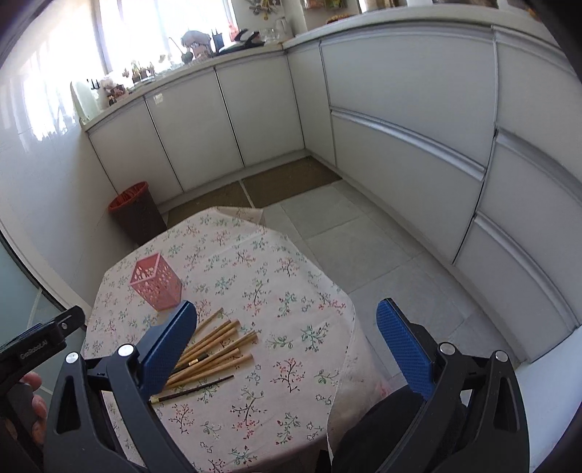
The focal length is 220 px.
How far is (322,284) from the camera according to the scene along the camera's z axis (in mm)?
433

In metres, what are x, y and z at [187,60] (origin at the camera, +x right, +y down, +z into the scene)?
(-0.745, -1.339, 1.132)

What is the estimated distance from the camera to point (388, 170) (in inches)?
27.47

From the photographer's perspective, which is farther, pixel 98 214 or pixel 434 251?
pixel 98 214

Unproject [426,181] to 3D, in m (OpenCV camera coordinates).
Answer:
(0.403, -0.171, 0.546)

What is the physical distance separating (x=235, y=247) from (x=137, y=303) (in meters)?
0.296

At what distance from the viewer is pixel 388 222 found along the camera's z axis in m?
0.856

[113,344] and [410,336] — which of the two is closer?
[410,336]

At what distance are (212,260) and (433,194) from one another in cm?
62.6

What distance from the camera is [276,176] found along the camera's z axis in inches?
51.51

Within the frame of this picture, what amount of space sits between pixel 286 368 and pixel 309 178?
1.064 m

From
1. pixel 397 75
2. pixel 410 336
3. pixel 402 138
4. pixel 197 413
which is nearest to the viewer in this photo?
pixel 410 336

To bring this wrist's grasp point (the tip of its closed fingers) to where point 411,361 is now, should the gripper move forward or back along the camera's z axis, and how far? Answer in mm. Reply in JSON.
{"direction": "back", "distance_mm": 57}

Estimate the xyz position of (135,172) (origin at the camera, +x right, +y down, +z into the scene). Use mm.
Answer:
(-877, -395, 1038)

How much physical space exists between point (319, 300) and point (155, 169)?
1.190m

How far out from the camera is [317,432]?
22.4 cm

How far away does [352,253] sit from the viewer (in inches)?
30.93

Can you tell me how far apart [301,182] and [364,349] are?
1034 millimetres

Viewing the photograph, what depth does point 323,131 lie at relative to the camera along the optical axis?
1.020m

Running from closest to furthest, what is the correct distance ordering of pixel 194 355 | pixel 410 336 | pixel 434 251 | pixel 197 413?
pixel 410 336, pixel 197 413, pixel 194 355, pixel 434 251

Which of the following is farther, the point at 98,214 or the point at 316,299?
the point at 98,214

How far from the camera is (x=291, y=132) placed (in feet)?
4.123

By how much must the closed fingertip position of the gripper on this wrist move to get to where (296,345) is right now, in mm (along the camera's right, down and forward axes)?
(13, 131, 201)

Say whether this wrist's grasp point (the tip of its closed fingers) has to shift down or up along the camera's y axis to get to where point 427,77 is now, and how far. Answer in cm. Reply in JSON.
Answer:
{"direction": "up", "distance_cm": 43.1}

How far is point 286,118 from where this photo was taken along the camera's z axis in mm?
1181

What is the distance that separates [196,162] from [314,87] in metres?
0.764

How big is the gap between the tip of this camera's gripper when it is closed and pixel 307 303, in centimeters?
26.6
